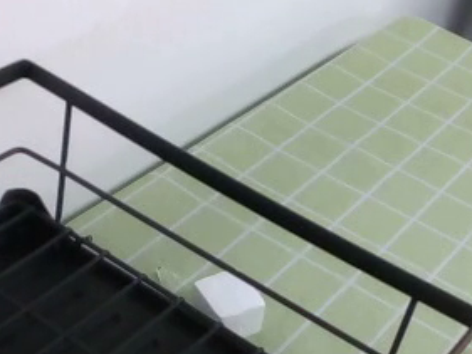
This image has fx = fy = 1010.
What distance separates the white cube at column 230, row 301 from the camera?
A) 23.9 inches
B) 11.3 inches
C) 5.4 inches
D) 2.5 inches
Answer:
A)
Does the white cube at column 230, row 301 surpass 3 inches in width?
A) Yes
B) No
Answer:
B)
